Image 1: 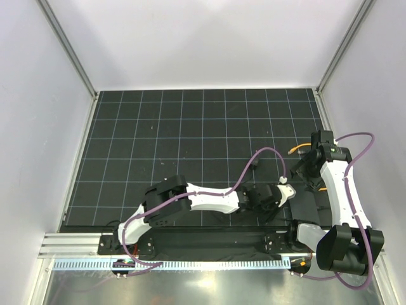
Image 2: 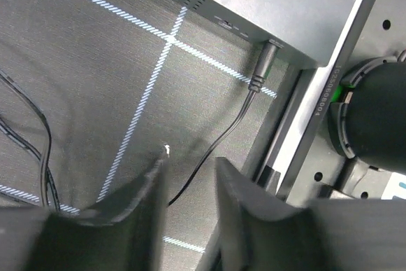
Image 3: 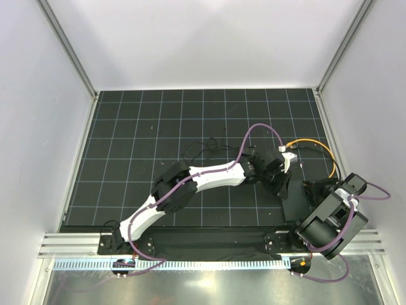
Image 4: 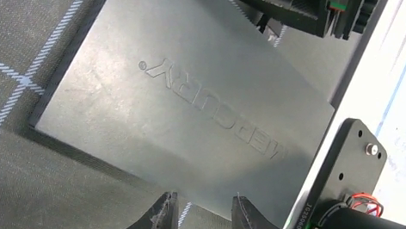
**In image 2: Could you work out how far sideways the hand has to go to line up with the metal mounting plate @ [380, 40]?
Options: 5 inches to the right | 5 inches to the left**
5 inches to the right

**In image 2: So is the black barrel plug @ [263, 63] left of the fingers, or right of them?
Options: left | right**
right

